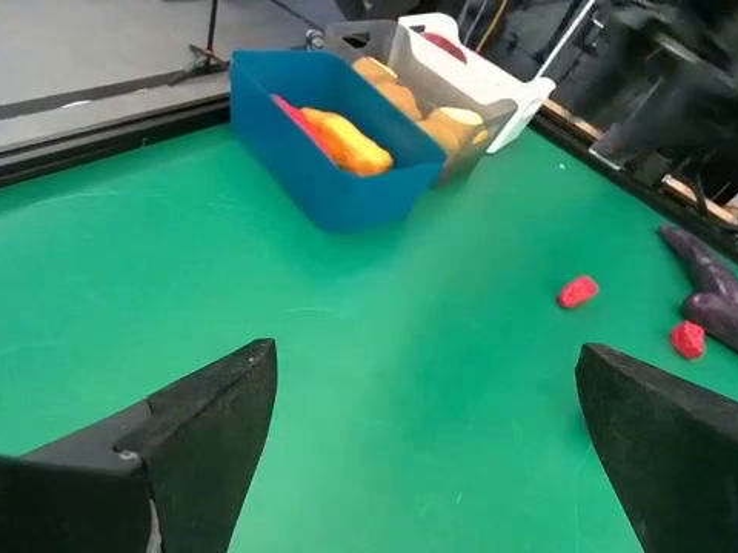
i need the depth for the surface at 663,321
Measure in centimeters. The depth is 50.8 cm.
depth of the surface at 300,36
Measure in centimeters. Approximately 263.5 cm.
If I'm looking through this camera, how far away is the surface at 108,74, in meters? About 1.824 m.
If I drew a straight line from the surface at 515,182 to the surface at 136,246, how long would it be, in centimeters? I'd say 43.8 cm.
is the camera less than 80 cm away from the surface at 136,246 yes
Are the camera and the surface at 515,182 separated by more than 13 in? yes
